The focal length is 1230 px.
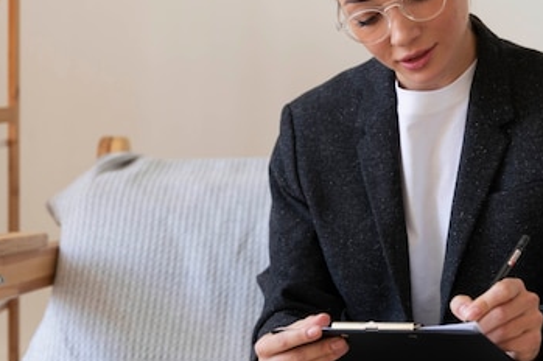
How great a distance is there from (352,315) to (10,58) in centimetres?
107

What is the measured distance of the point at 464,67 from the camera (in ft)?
5.08

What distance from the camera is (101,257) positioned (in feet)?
6.43

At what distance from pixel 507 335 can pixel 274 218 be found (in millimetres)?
448

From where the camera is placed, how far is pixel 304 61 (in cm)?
259

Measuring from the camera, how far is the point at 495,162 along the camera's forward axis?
1.49 meters

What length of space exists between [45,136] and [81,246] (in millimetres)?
899

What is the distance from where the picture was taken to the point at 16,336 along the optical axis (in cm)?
242

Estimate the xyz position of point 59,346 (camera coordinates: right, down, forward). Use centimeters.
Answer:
(-33, 26, 191)

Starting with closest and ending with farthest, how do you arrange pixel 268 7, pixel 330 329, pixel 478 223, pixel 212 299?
pixel 330 329
pixel 478 223
pixel 212 299
pixel 268 7

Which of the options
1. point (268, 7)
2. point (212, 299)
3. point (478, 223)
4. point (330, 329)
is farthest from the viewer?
point (268, 7)

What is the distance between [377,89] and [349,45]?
3.27 feet

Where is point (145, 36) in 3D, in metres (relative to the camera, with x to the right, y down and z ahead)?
(-0.28, -0.32, 2.71)

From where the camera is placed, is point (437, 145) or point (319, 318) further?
point (437, 145)

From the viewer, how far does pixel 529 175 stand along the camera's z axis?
1478mm

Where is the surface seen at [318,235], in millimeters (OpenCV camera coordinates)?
(59, 70, 1569)

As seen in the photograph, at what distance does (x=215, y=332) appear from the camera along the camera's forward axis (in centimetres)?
190

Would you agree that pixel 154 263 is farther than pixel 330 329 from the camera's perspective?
Yes

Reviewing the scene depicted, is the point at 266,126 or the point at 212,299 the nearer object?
the point at 212,299

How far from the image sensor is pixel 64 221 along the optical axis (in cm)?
202

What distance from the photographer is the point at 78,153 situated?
9.26 feet

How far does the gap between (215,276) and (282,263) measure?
1.23ft

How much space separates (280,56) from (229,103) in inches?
6.1
